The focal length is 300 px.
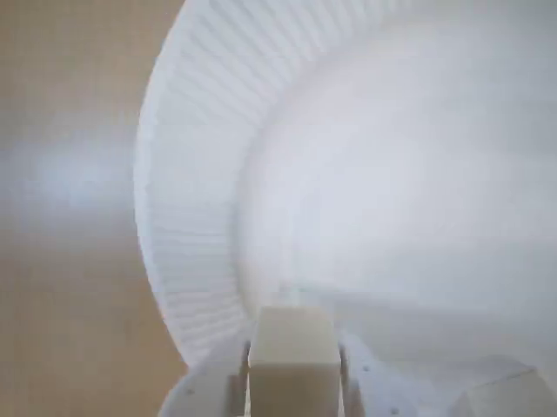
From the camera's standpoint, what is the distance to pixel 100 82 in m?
0.138

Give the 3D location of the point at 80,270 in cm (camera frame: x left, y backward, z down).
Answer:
(9.5, -16.6, 2.3)

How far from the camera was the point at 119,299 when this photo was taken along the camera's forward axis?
0.163m

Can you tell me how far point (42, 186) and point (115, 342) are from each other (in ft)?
0.308

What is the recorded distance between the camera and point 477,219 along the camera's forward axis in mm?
107

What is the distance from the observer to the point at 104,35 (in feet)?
0.433

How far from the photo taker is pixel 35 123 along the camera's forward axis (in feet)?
0.500

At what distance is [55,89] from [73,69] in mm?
15

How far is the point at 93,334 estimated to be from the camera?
6.85 inches

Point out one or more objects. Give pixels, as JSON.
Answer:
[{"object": "white block", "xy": [293, 360]}, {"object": "white plate", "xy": [191, 217]}]

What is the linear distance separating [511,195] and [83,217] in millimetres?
185

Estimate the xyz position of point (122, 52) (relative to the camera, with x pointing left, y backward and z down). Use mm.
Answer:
(57, -131, -76)

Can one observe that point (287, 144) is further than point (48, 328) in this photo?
No

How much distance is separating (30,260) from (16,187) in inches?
1.65

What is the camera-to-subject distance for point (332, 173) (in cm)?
12.0

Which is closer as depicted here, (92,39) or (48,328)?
(92,39)

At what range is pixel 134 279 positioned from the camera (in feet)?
0.518
